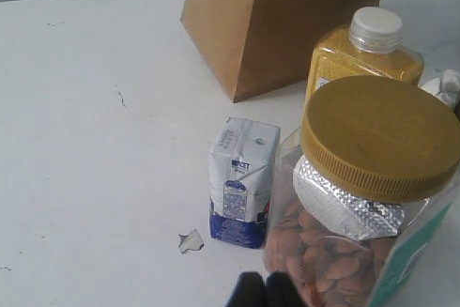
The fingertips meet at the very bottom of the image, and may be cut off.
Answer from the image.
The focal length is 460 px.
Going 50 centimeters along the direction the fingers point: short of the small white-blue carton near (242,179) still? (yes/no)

No

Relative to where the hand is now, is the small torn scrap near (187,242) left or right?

left

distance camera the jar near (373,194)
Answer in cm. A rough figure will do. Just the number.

24

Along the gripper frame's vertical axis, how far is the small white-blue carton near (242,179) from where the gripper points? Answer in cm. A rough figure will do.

down by 4

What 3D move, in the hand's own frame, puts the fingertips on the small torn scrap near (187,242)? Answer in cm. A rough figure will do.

left by 6, then down by 11, then forward by 24

